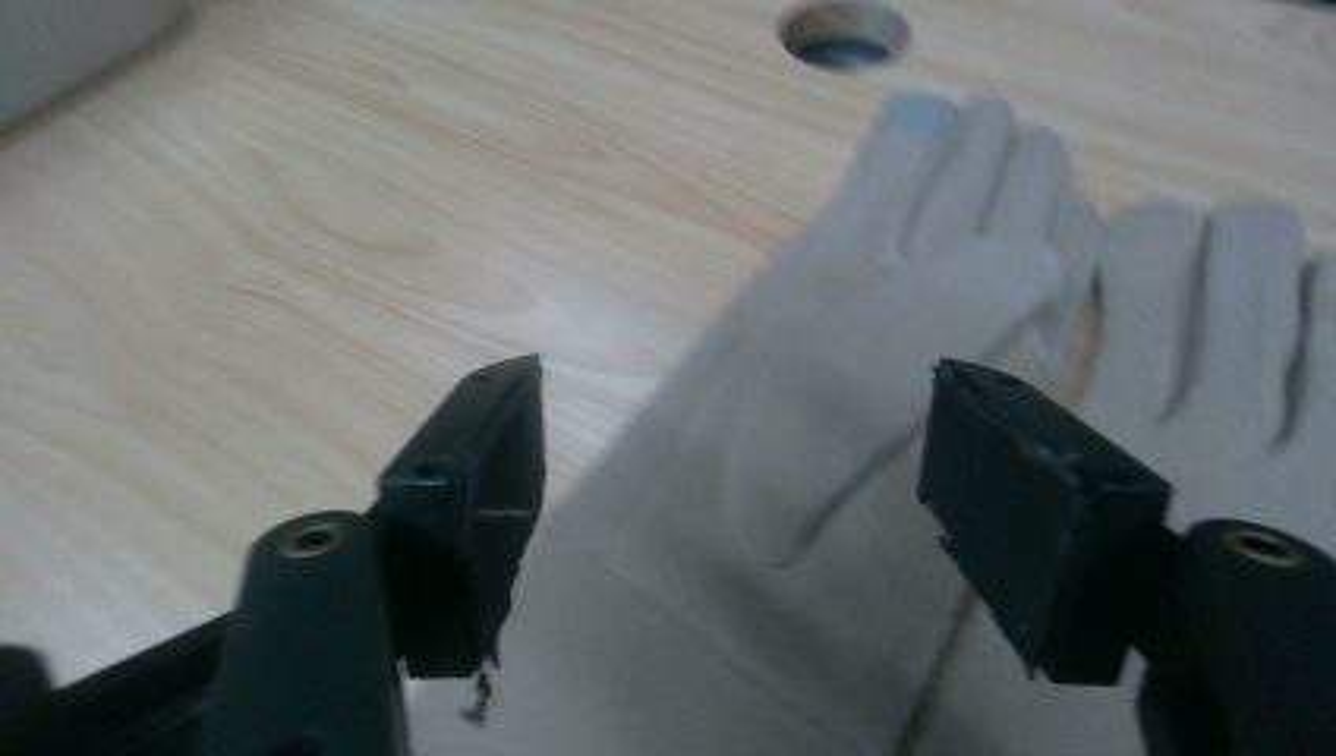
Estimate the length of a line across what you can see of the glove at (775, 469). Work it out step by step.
Actual span ≈ 8.6 cm
Endpoints: (663, 389), (955, 597)
Span in the image = √((955 - 663)² + (597 - 389)²) = 359 px
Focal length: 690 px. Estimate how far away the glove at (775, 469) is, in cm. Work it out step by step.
Distance from the camera = focal length × actual span / span in the image = 690 × 8.6 / 359 = 16.5 cm
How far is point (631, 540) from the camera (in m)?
0.165
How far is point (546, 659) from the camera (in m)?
0.152
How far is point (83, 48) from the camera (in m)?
0.280
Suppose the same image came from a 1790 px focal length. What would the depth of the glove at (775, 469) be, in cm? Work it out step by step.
Distance from the camera = focal length × actual span / span in the image = 1790 × 8.6 / 359 = 42.9 cm
